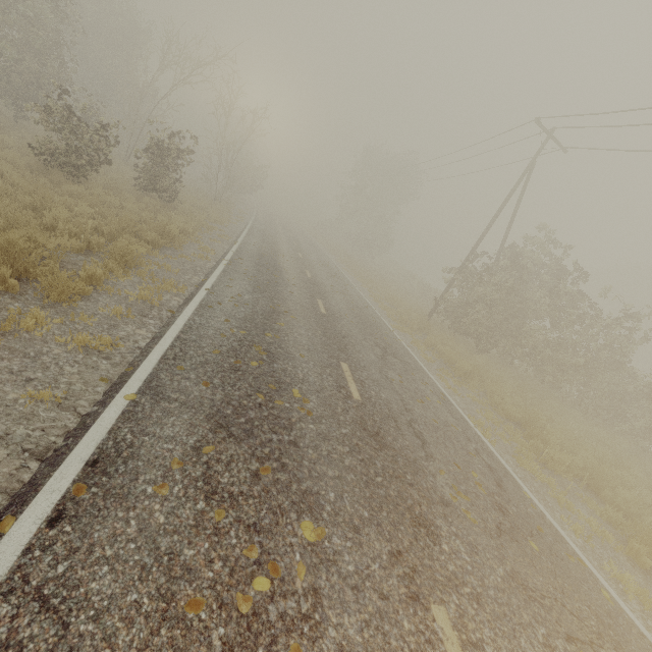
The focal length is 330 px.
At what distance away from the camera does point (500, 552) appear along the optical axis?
4.32 meters

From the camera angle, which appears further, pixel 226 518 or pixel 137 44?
pixel 137 44

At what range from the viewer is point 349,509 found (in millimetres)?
3811

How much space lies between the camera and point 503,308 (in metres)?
17.3

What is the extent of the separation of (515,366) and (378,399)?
53.7 ft

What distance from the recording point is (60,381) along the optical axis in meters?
3.98

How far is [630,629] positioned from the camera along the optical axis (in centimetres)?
424

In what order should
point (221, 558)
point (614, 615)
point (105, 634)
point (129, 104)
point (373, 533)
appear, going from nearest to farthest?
point (105, 634) → point (221, 558) → point (373, 533) → point (614, 615) → point (129, 104)

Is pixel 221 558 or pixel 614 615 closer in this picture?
pixel 221 558

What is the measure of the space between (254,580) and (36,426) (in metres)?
2.68

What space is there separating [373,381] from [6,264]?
715 cm

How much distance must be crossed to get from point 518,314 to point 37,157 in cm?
2284

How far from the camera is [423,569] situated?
3500 millimetres

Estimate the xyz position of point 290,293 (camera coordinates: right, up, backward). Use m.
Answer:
(-1.22, 1.12, -11.33)

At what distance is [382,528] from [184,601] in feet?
7.23

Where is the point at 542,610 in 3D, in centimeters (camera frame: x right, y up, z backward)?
(250, -329, -376)

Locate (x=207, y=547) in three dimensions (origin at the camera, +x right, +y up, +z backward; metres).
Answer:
(-1.02, -1.90, -2.80)

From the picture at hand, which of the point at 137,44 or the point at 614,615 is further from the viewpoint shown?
the point at 137,44

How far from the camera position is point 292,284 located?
1260 centimetres

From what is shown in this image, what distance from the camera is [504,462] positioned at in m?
7.14

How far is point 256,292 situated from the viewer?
9.83m

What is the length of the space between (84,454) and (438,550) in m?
3.98

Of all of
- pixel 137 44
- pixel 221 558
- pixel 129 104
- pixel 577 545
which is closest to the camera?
pixel 221 558
